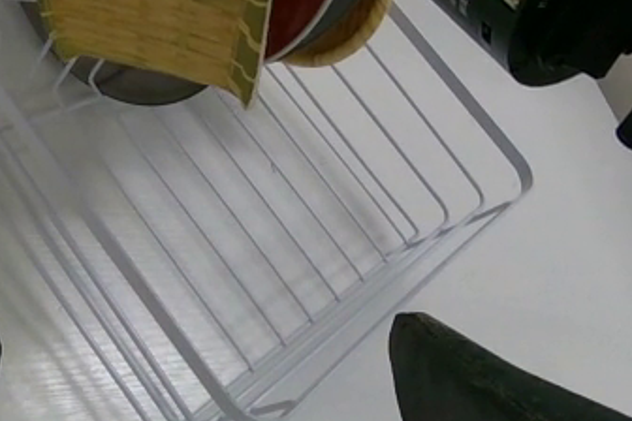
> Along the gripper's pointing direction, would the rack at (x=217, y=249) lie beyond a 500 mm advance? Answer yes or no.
No.
